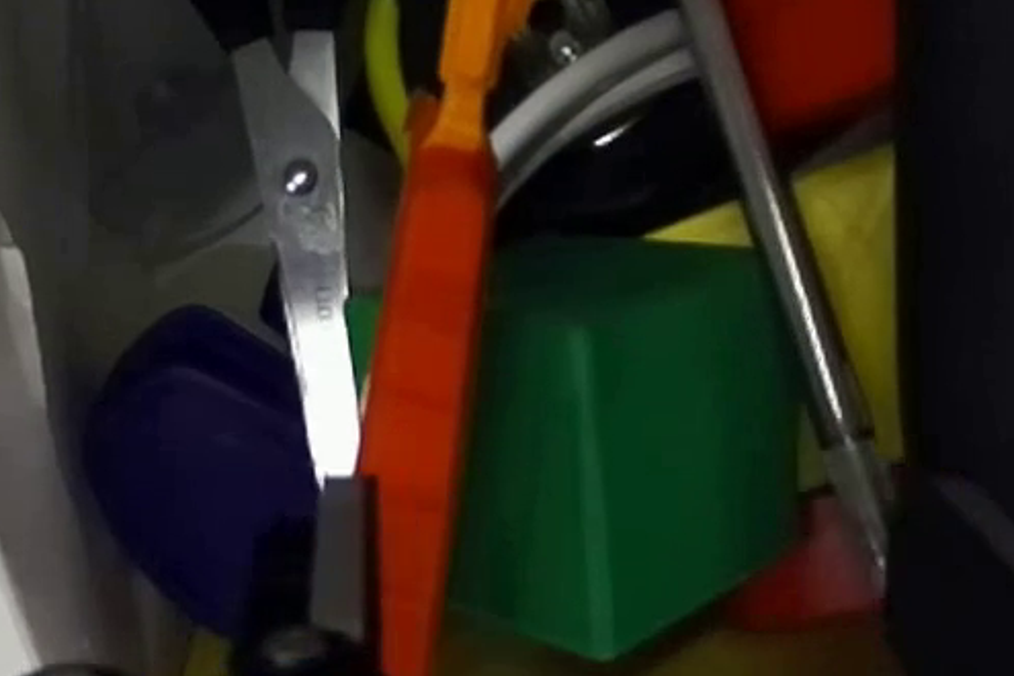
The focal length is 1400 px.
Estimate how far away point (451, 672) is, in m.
0.276
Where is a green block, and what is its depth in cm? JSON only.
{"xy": [623, 521], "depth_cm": 19.3}
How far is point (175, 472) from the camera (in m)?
0.235
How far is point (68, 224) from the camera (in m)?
0.246
